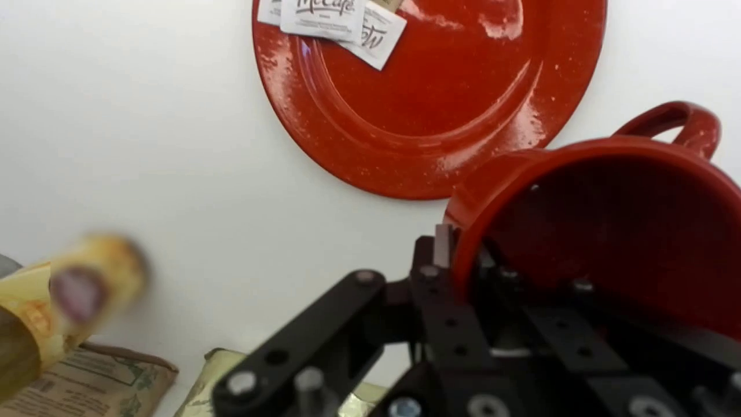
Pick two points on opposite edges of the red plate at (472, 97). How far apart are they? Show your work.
True span ≈ 24.4 cm
Opposite edges: (270, 99), (579, 99)
Span in pixels = 579 − 270 = 309 px
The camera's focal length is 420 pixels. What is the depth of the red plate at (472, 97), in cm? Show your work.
Depth = focal length × true span / span in pixels = 420 × 24.4 / 309 = 33.2 cm
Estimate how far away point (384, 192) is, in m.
0.367
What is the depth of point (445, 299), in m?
0.111
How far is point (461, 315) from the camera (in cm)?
10.2
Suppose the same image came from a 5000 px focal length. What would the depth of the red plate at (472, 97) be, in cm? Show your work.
Depth = focal length × true span / span in pixels = 5000 × 24.4 / 309 = 394.8 cm
